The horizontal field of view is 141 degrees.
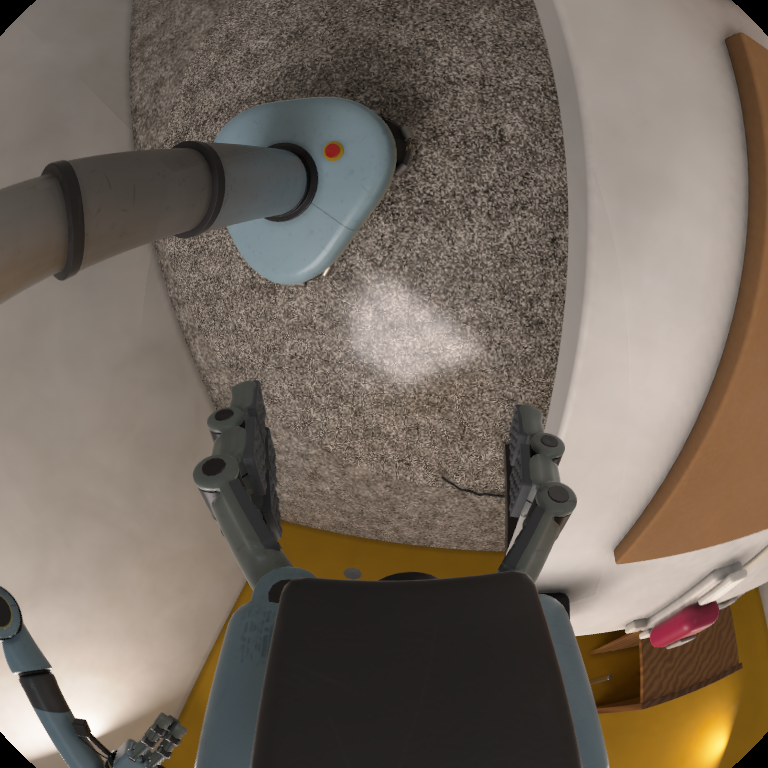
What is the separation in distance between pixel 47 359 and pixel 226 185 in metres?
1.00

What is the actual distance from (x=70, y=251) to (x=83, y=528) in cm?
121.6

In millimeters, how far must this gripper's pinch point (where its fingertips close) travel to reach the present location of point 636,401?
200

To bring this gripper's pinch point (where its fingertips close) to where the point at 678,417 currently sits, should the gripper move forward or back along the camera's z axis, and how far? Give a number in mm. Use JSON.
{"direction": "forward", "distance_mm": 38}

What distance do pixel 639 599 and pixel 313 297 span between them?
4.152 feet

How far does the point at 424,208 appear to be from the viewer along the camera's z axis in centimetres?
78.7

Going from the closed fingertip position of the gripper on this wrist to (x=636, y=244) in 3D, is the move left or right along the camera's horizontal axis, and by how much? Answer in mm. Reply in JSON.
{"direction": "right", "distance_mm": 152}

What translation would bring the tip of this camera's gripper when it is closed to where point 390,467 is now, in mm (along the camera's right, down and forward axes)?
(27, 371, 1274)

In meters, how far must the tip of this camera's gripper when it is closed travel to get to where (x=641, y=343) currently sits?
0.18

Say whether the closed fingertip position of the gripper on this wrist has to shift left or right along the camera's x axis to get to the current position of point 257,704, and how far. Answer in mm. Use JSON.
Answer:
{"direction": "left", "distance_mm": 23}

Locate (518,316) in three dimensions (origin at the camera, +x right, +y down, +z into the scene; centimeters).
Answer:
(41.8, -21.0, 89.3)

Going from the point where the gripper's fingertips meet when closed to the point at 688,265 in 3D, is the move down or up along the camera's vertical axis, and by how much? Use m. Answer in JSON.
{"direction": "up", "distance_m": 0.096}

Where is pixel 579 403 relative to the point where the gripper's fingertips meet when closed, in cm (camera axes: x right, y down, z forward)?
(14.5, -0.3, 6.0)

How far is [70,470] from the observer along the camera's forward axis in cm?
70.5

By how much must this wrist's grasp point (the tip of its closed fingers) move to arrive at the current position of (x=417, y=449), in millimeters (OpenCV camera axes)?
(140, 262, 1166)

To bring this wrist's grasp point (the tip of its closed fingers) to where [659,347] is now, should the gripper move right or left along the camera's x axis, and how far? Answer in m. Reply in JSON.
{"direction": "right", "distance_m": 0.194}

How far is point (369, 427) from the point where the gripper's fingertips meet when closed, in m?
1.18

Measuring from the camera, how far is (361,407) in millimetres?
1255

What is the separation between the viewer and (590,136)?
0.11 m

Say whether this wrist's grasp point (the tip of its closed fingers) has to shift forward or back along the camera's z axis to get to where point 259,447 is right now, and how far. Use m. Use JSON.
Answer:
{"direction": "back", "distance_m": 0.044}
